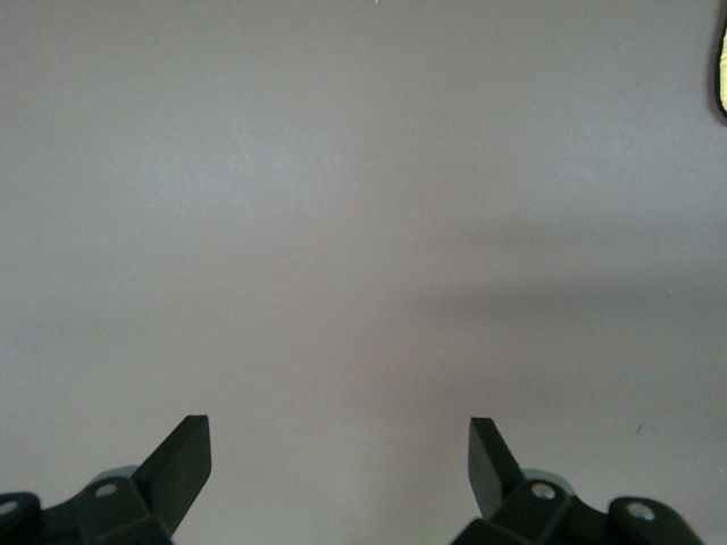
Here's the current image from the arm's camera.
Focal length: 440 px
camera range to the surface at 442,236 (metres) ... 0.592
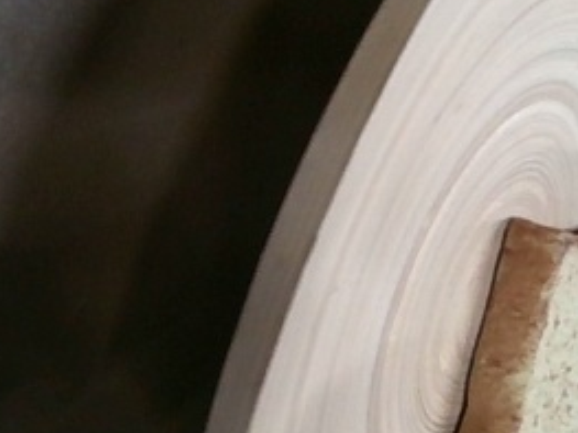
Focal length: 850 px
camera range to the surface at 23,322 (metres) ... 0.132
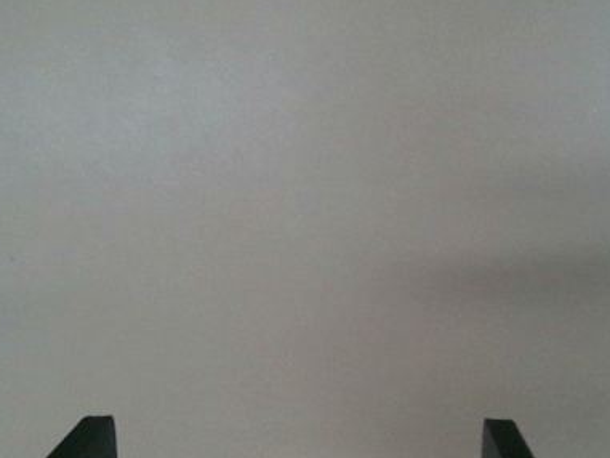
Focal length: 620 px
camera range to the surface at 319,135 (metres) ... 0.604
